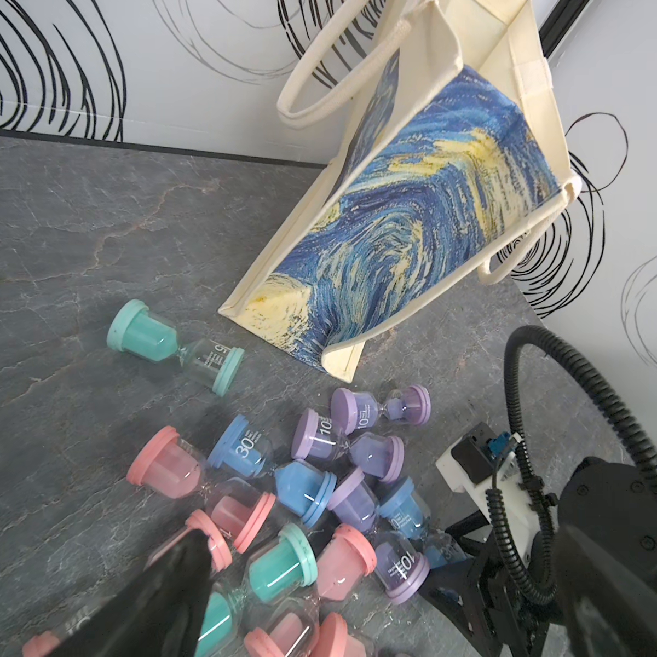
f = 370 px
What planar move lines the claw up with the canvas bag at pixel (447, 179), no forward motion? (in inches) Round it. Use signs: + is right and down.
2, -2

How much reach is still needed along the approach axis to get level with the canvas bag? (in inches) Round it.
10

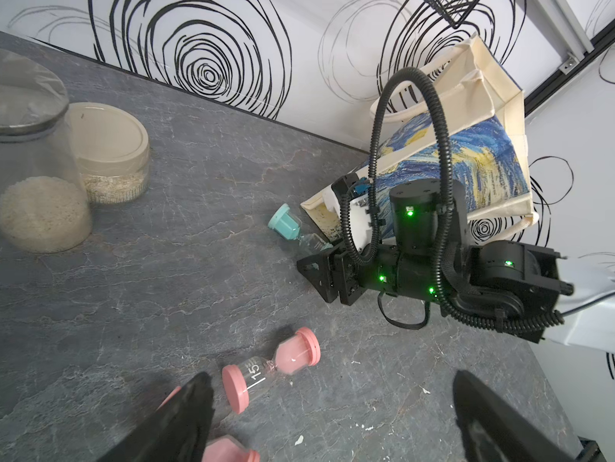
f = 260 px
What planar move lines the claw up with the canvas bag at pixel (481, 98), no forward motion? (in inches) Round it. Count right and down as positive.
7, -3

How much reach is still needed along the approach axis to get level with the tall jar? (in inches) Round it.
6

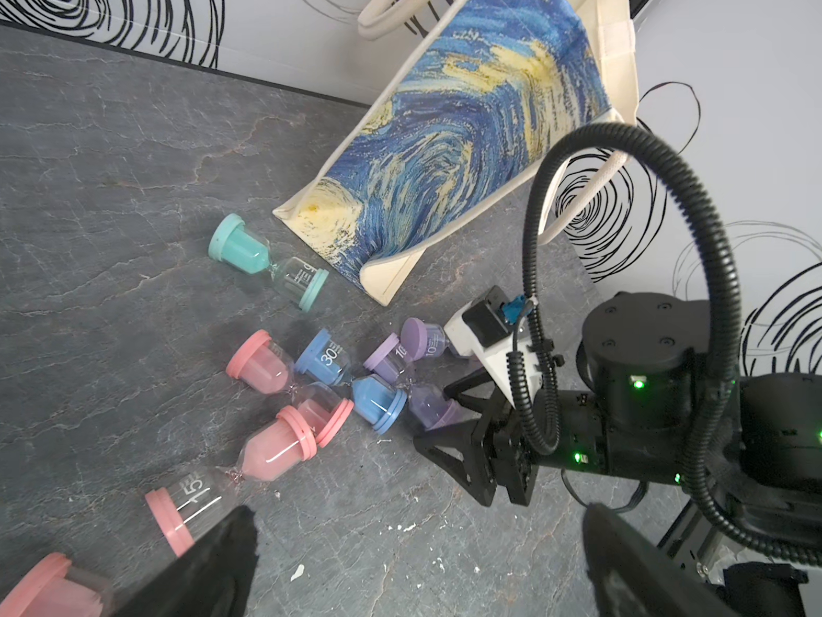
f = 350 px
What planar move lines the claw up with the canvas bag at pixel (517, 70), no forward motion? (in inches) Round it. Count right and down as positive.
3, -5

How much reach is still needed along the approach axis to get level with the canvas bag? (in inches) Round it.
9

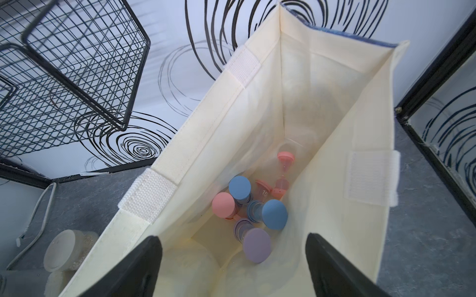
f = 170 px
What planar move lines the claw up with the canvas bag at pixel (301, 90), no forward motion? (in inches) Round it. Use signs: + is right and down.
4, -2

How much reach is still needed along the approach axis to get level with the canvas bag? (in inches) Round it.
8

